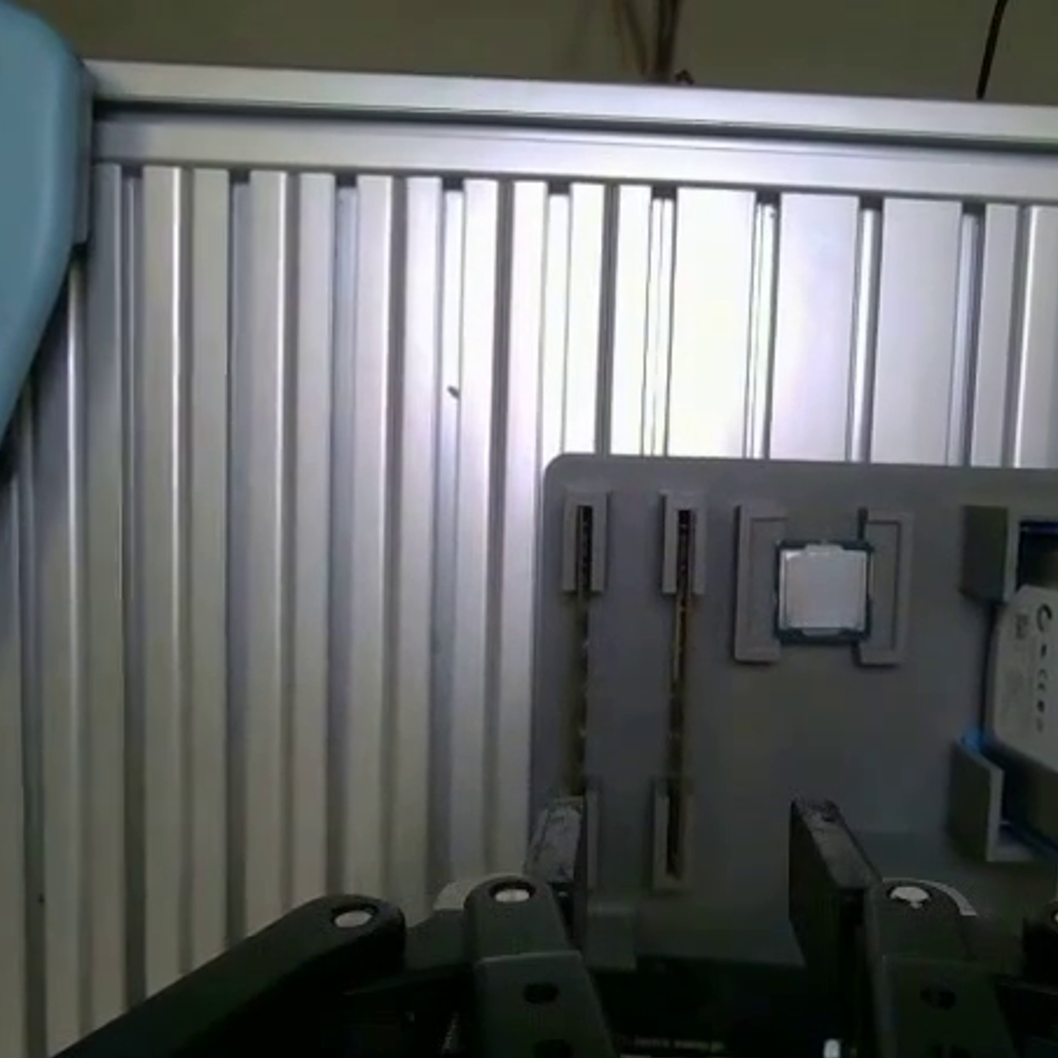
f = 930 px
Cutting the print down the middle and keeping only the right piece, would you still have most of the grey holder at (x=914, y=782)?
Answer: yes
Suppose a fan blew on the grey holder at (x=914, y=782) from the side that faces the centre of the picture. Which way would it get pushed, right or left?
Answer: right
